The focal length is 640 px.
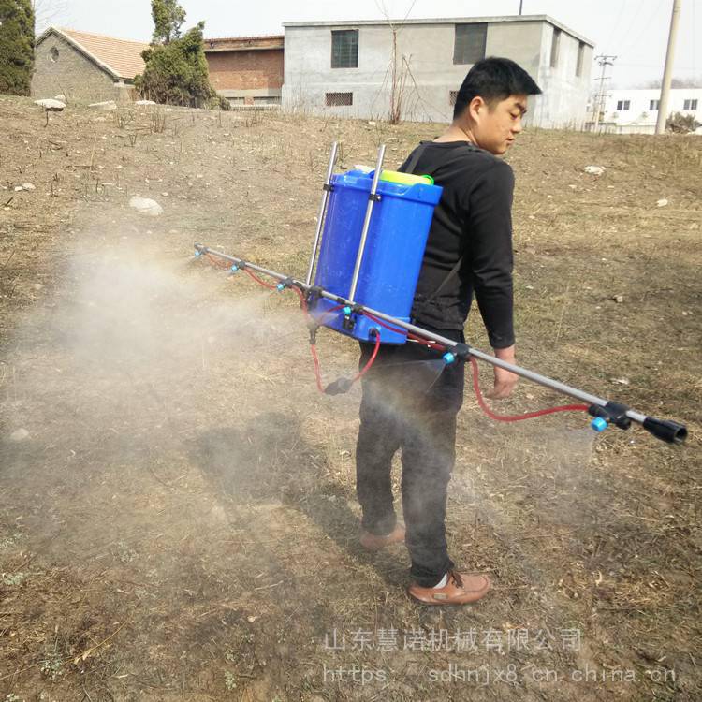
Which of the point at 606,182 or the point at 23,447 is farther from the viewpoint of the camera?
the point at 606,182

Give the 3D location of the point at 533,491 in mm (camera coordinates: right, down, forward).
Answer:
(864, 669, 3041)

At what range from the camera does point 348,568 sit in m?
2.49

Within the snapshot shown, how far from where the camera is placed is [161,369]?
4.23 m

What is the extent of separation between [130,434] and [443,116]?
2617 centimetres

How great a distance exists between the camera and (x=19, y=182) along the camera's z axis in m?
7.49

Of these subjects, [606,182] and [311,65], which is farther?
[311,65]

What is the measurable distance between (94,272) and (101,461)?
312cm

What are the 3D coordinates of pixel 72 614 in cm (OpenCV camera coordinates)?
(-95, 90, 219)

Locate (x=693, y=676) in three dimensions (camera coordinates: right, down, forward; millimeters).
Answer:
(1079, 1026, 2021)

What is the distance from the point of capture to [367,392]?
2.27m

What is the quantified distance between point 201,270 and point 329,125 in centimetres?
621

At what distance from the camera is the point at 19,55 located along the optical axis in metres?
17.1

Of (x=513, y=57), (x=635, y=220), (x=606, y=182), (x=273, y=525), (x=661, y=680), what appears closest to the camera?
(x=661, y=680)

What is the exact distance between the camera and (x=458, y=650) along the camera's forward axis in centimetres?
212

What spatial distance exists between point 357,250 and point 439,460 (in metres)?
0.77

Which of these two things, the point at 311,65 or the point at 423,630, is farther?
the point at 311,65

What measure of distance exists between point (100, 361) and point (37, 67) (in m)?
36.0

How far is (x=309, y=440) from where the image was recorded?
3439 mm

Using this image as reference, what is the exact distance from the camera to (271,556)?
2.53 m

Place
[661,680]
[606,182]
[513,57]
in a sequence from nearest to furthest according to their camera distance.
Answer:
[661,680] → [606,182] → [513,57]

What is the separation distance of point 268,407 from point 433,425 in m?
1.78

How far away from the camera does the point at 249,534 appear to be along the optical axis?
266 centimetres
